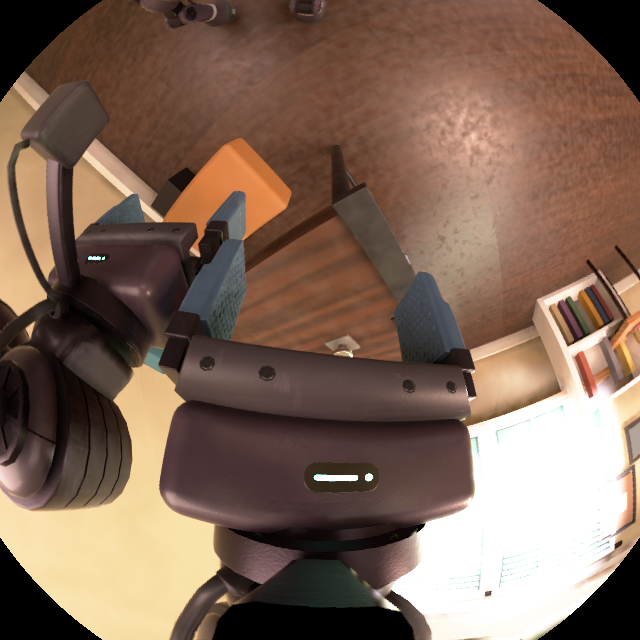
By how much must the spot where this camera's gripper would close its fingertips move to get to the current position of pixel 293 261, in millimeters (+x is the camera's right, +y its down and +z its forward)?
(-46, -67, 221)

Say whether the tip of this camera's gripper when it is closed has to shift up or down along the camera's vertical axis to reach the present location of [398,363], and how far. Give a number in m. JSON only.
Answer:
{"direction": "down", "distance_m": 0.037}

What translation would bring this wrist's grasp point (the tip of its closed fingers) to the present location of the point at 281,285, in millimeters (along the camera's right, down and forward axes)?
(-71, -36, 263)

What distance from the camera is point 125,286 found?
0.242 ft

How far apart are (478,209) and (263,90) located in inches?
45.31

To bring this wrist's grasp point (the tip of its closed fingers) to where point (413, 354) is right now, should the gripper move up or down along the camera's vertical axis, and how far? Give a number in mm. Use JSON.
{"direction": "down", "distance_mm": 41}

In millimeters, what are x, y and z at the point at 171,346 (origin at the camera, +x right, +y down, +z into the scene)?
(-51, 9, 68)

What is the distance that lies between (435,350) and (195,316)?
0.325 ft

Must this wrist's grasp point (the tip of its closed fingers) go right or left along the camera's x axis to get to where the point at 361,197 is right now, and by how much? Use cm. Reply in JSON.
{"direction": "right", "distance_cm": 4.5}

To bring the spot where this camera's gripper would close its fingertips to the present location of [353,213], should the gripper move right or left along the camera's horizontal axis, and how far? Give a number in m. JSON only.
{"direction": "right", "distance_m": 0.037}

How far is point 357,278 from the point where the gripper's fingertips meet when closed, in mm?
254

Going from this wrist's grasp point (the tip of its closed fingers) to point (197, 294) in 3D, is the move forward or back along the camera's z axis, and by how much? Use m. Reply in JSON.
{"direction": "back", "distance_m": 0.047}

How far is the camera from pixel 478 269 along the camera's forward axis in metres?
1.239

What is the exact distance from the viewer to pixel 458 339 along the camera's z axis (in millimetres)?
92

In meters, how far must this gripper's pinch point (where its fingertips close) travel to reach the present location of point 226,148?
0.179

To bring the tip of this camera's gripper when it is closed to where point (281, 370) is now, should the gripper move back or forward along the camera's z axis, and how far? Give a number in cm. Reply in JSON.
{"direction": "back", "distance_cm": 6.5}

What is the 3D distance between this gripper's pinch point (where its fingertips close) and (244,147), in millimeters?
195

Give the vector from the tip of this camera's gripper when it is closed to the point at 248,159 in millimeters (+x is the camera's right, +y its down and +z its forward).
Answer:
(-79, -143, 64)

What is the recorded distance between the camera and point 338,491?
0.045 m

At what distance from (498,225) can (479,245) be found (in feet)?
0.577
